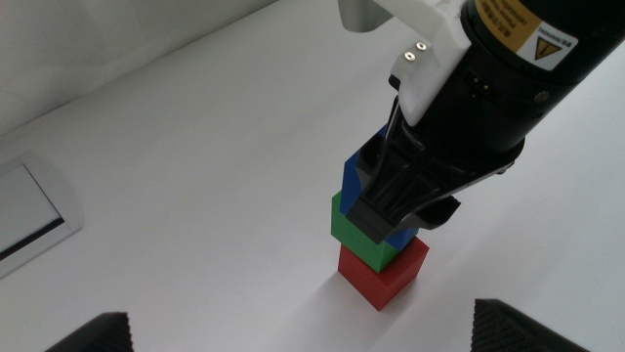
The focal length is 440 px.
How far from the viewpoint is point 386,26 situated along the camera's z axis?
541 mm

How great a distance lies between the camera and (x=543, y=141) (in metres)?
0.437

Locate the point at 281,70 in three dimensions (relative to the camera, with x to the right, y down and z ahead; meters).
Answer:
(-0.040, -0.125, 0.507)

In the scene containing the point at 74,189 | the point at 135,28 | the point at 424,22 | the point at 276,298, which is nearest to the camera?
the point at 424,22

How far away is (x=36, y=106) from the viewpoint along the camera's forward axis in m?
0.461

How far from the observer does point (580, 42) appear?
130 mm

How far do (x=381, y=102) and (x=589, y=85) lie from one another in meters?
0.226

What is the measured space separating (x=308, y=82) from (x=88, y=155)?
0.790ft

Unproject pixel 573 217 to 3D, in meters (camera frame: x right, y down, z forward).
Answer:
(0.225, 0.033, 0.389)

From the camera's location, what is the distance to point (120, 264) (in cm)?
37.7

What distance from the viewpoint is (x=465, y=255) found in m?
0.375

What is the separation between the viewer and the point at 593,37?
0.128 m

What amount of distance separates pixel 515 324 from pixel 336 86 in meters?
0.418

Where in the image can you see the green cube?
[349,224]

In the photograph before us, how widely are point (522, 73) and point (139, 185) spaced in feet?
1.211

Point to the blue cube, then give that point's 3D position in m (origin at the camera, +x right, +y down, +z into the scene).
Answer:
(354,183), at (0.021, 0.002, 0.246)

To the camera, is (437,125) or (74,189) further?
(74,189)

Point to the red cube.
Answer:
(384, 274)

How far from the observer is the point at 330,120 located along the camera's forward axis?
46.0 centimetres

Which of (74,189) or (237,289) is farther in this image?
(74,189)
